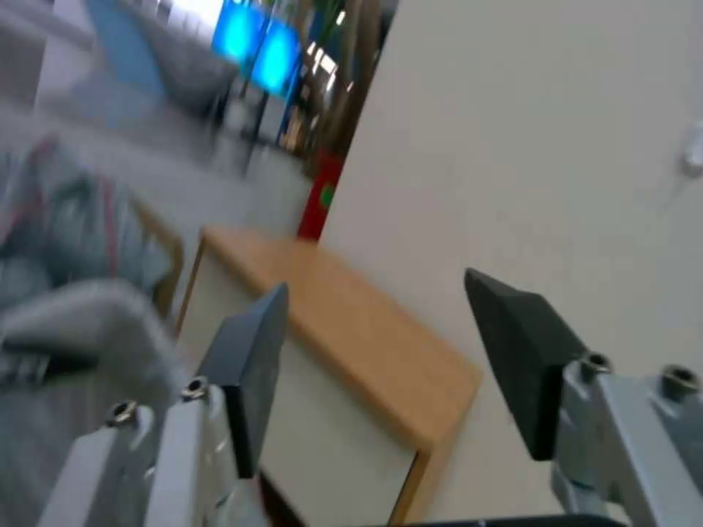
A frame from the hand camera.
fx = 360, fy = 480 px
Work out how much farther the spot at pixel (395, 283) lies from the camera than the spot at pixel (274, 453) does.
279 mm, approximately.
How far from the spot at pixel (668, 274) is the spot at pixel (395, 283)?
About 454 mm.
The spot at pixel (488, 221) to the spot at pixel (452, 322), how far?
They're about 162 mm apart.
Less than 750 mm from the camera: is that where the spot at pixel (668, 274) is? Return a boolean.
True
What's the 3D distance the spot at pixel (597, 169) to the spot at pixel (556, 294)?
Roughly 170 mm in a straight line.
